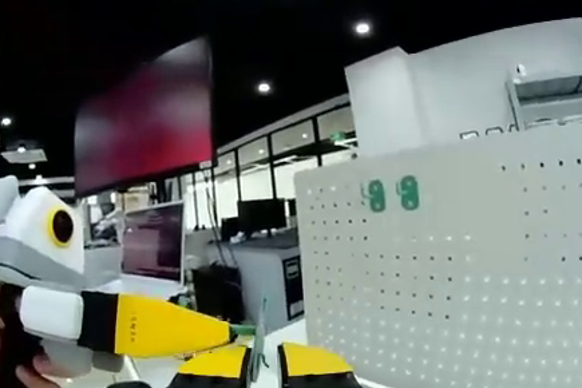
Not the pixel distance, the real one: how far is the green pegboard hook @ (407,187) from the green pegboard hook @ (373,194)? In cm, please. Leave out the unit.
5.3
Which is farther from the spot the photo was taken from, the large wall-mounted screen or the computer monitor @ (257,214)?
computer monitor
